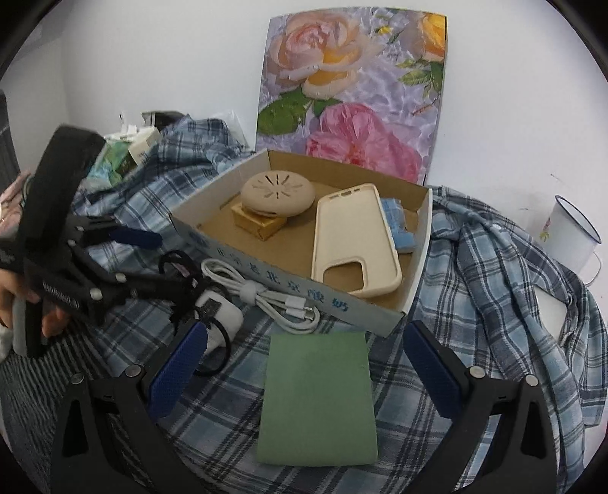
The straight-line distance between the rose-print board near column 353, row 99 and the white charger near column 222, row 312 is 31.3 centimetres.
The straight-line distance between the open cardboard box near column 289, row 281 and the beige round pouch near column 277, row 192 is 11.3 centimetres.
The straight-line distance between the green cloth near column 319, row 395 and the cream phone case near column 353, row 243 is 13.4 centimetres.
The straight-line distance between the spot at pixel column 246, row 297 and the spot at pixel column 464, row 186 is 37.7 centimetres.
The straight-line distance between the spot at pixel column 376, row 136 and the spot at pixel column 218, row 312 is 28.9 centimetres.
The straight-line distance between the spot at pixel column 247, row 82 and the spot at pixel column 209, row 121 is 11.6 centimetres.
